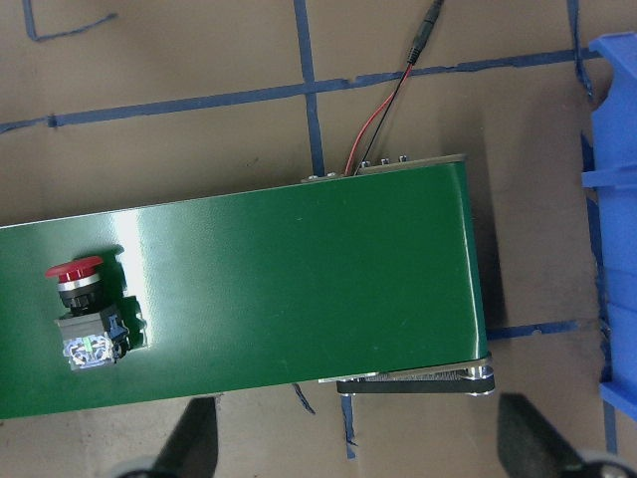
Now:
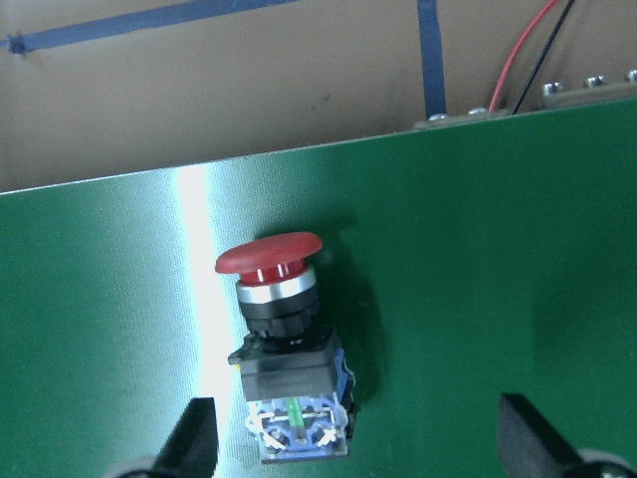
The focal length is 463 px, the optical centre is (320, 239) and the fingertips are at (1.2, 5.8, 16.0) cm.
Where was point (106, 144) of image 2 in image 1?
[110, 187]
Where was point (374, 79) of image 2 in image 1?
[283, 150]
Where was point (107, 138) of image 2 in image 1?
[111, 183]
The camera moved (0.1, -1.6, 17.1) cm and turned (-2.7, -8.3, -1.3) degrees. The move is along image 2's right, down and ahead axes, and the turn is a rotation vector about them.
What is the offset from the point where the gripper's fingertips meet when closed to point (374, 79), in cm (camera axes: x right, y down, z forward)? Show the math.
Match in image 1: (283, 150)
Lens distortion: small
Without the rotation = (283, 150) rotated by (2.7, 8.3, 1.3) degrees = (352, 127)
Parallax in y = 127 − 79 = 48 px
Pixels from centre = 127 − 239 = -112 px
Depth = (focal length × move down − pixels from centre × move ahead) / parallax = (463 × (-1.6) − (-112) × 17.1) / 48 = (-740.8 − (-1915.2)) / 48 = 1174.4 / 48 = 24.5 cm
Right of the camera = (x − centre x) × depth / focal length = (374 − 320) × 24.5 / 463 = 2.9 cm
Down from the camera = (y − centre y) × depth / focal length = (79 − 239) × 24.5 / 463 = -8.5 cm
From the fingertips = (right, down, depth) − fingertips = (2.9, -8.5, 24.5) − (1.2, 5.8, 16.0) = (1.7, -14.3, 8.5) cm
Is that point where the fingertips would close? no
